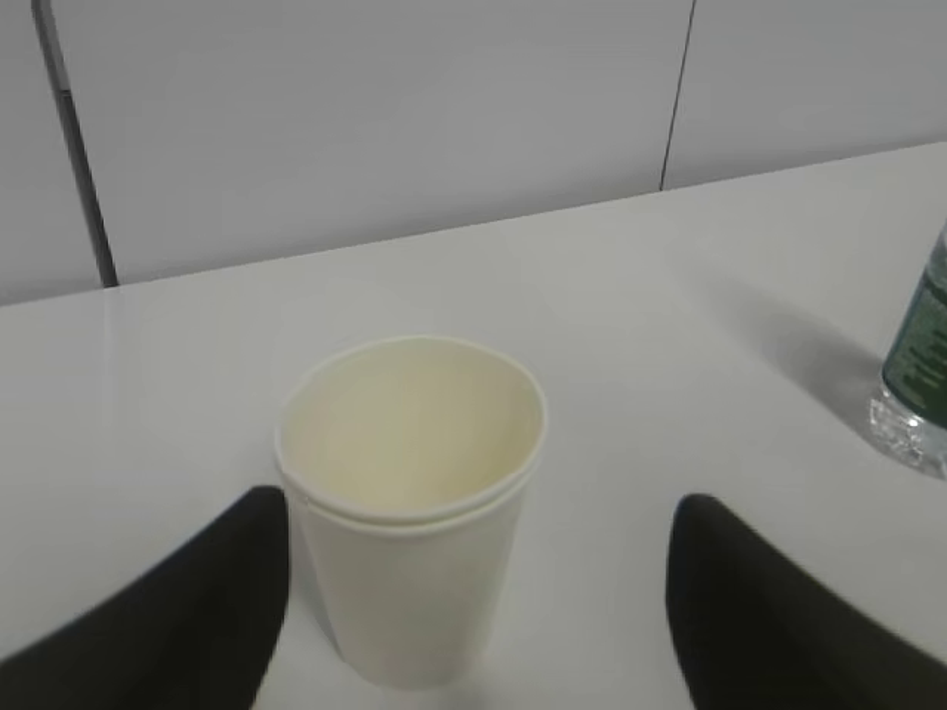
Measured along its longest side, the cup is about 10.0cm.
To grasp the cup, the gripper must open about 6.3cm.
For the bottle versus the cup, closer to the camera is the cup.
The actual distance between the cup at (409, 437) and the bottle at (909, 403) is close to 21.0cm.
